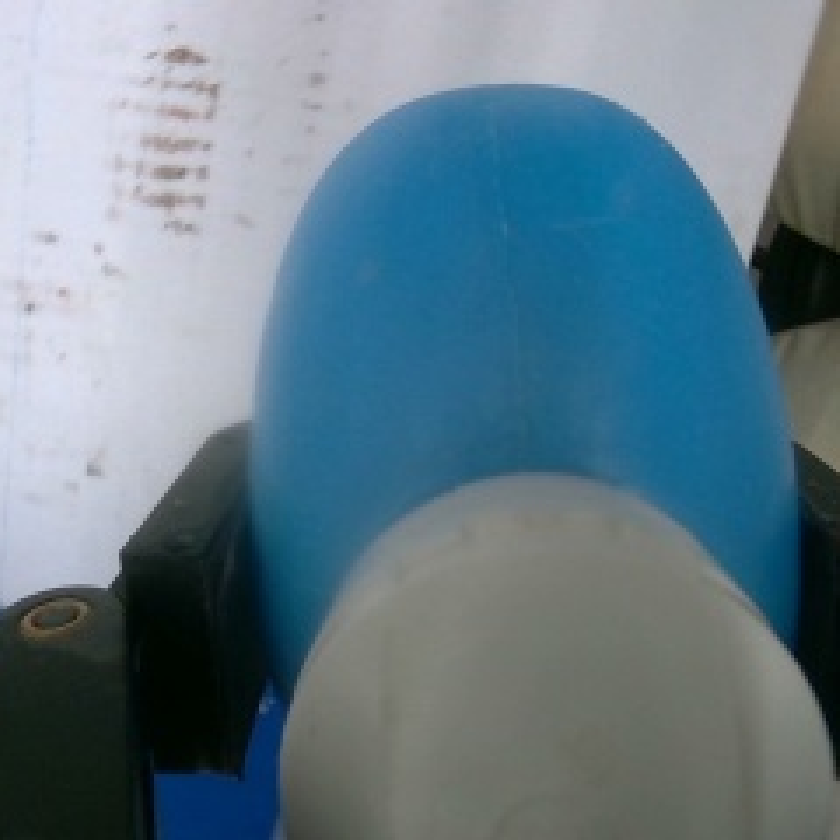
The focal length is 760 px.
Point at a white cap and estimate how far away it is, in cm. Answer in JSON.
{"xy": [558, 691], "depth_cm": 5.2}
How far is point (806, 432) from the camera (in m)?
0.425
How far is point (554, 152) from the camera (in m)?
0.080
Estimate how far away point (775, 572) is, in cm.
7.4
